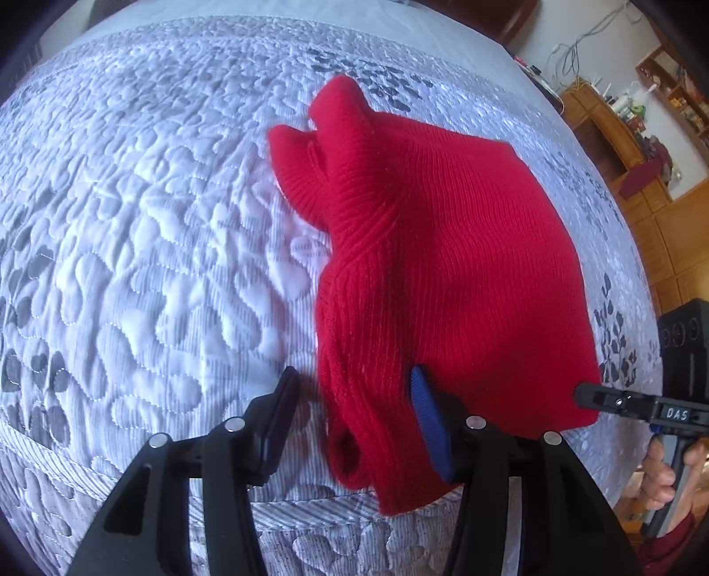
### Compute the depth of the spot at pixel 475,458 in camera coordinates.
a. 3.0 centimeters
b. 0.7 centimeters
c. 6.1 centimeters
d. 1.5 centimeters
c

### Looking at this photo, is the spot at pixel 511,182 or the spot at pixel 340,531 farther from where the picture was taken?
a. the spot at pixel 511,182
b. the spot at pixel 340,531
a

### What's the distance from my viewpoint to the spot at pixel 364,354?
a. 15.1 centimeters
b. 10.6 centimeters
b

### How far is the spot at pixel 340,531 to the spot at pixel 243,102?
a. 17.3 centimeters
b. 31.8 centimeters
b

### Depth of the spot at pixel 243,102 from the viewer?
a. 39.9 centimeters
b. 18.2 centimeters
b

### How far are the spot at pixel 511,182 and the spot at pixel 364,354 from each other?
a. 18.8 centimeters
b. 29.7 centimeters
a

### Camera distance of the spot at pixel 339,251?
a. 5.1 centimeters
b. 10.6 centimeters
b

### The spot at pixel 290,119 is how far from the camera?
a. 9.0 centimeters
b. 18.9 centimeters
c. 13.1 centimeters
b

